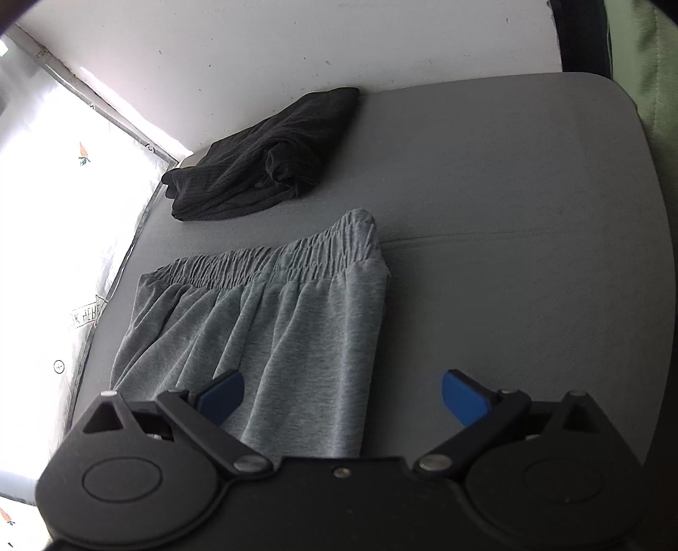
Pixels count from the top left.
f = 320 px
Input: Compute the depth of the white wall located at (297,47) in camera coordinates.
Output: Roughly 0.269 meters.
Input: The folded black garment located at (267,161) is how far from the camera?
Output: It's 0.260 meters away.
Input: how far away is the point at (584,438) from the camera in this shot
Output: Approximately 0.052 meters.
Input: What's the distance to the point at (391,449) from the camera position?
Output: Maybe 0.154 meters.
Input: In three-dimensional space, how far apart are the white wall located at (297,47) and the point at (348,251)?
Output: approx 0.261 meters
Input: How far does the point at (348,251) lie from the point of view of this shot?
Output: 0.213 meters from the camera.
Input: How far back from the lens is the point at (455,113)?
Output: Looks like 0.237 meters.
